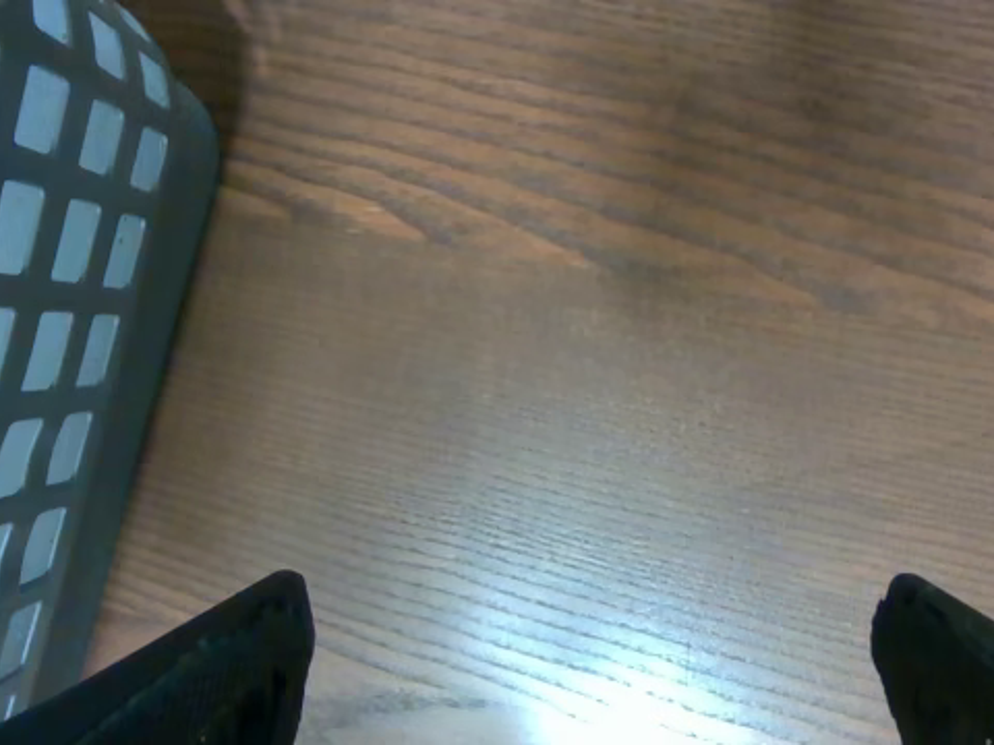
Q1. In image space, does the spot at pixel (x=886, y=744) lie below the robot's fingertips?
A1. yes

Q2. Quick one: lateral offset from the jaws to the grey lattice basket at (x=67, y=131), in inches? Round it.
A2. left 6 in

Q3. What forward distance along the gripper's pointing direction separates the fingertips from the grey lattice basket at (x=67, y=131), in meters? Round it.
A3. around 0.14 m

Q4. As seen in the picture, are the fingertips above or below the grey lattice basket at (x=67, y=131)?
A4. below

